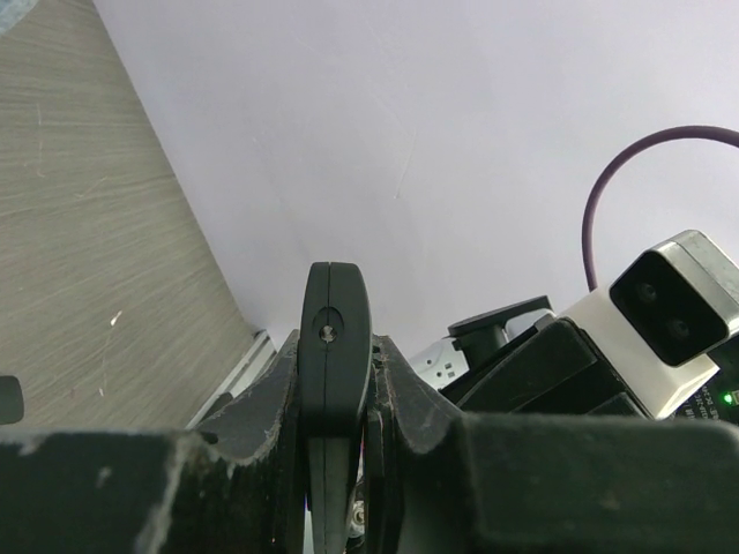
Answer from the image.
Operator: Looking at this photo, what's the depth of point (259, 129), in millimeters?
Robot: Around 786 mm
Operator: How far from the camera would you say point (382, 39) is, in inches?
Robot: Around 29.2 in
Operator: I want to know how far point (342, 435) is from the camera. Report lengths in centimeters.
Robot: Around 9.3 cm
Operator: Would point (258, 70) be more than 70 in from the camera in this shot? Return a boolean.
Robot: False
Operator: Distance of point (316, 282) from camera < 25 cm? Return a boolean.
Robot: True
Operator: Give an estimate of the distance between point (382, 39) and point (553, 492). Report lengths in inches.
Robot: Around 31.5 in
